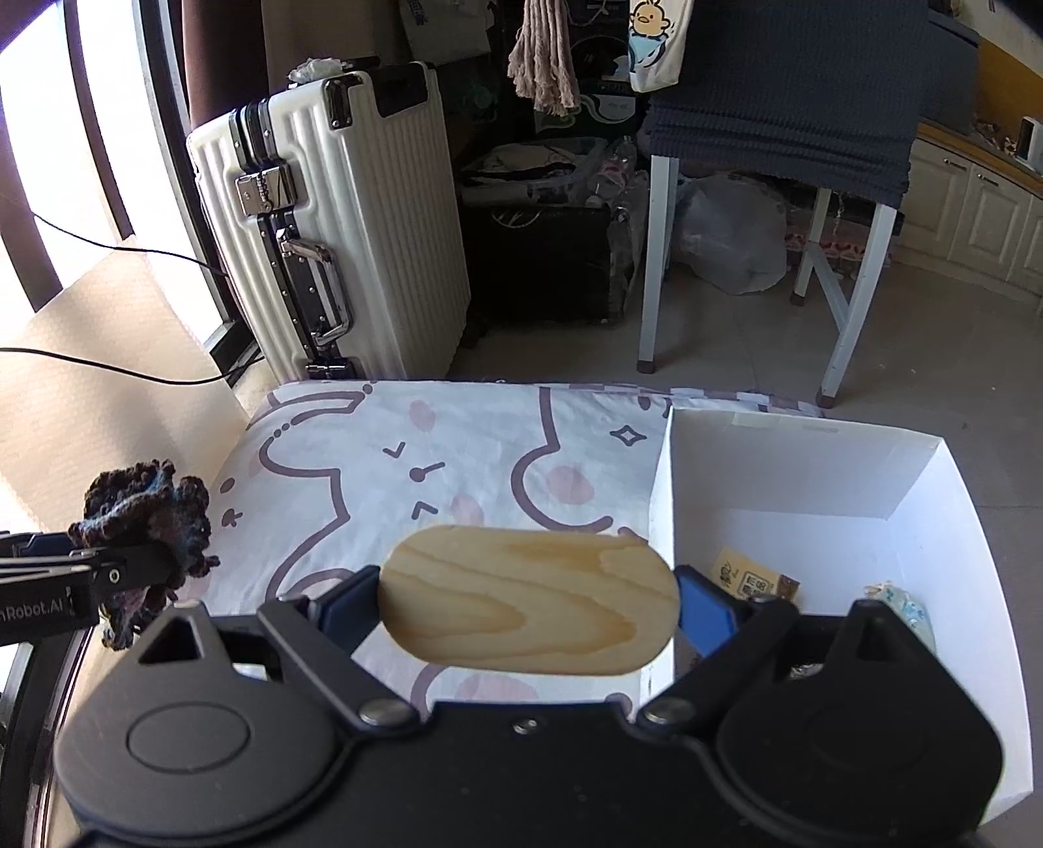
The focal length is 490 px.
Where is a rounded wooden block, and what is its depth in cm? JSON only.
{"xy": [527, 604], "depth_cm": 11.9}
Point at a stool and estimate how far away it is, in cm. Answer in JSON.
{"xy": [783, 98], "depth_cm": 41.1}
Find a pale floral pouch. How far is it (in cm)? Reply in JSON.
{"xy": [904, 599], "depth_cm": 29.8}
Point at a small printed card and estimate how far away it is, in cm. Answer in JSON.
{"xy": [751, 576], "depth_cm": 33.8}
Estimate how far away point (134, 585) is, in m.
0.140
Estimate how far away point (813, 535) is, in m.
0.385
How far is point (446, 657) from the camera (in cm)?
11.6
